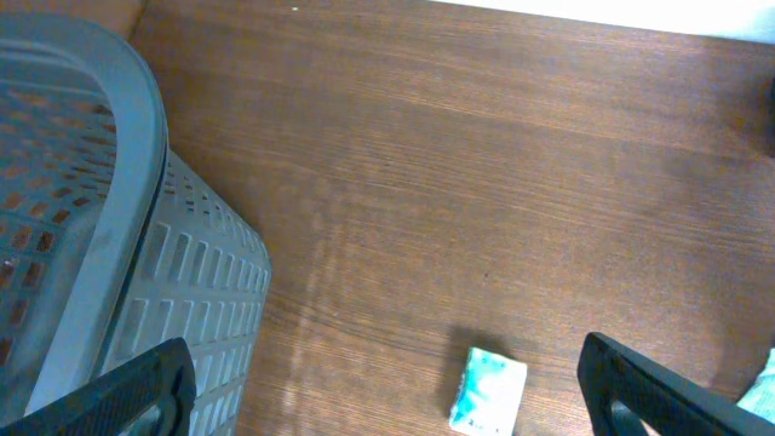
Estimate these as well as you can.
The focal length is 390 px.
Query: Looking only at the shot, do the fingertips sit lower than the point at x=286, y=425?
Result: no
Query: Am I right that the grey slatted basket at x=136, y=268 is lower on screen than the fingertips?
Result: no
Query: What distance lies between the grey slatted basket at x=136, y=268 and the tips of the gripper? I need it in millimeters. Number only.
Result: 116
